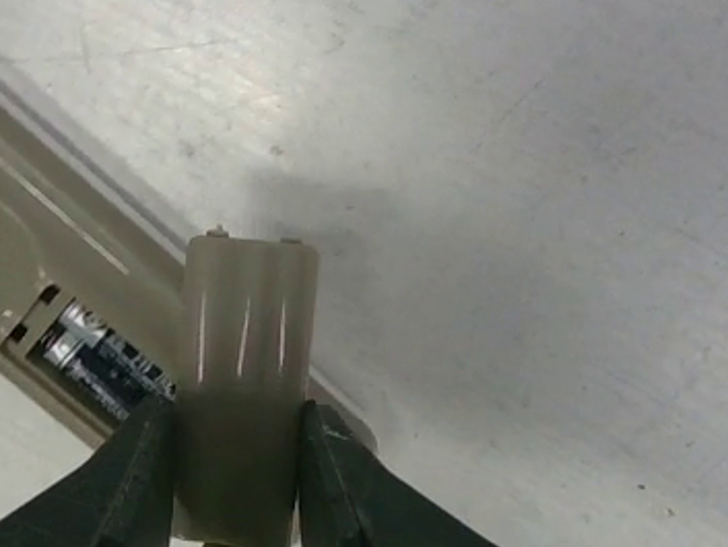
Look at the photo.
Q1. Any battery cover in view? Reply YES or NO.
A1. YES

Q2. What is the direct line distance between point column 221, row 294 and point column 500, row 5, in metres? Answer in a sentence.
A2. The segment joining point column 221, row 294 and point column 500, row 5 has a length of 0.068m.

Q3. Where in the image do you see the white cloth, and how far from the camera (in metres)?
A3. No white cloth in view, so I can't say.

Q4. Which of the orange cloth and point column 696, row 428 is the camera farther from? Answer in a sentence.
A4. I can't see the orange cloth here.

